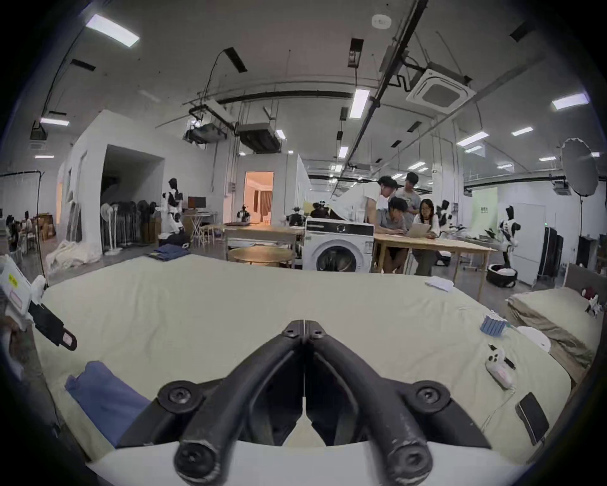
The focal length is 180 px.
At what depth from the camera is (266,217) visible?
673.3cm

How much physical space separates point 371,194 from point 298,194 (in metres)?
5.257

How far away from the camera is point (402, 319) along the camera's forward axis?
0.515 metres

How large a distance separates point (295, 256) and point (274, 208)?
15.756 feet

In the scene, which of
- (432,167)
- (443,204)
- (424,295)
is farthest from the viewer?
(432,167)

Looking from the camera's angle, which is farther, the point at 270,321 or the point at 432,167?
the point at 432,167

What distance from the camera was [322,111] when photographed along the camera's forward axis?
5.921 meters

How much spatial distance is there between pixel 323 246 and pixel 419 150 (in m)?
7.641

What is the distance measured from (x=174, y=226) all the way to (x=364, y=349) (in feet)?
13.234

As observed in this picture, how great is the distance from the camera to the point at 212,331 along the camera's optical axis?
403 millimetres

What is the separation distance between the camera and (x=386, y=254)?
6.896 feet

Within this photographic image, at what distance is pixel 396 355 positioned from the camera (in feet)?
1.152

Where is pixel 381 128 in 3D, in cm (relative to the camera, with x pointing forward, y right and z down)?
(651.4, 347.3, -510.5)

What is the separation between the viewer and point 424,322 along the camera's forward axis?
48.0 centimetres

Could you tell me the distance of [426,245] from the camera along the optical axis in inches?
54.75

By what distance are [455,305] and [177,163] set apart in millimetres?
6213

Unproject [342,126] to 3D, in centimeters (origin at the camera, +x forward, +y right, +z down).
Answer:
(686.1, 173.9, -523.2)

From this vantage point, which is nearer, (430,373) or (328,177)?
(430,373)

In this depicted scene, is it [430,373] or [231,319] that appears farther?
[231,319]

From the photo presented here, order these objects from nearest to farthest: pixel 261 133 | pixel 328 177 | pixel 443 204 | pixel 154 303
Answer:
pixel 154 303, pixel 443 204, pixel 261 133, pixel 328 177

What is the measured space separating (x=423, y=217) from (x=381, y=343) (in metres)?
2.214

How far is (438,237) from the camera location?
197.4 cm

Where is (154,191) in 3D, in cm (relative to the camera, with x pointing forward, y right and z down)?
(373.6, -412.2, -143.0)
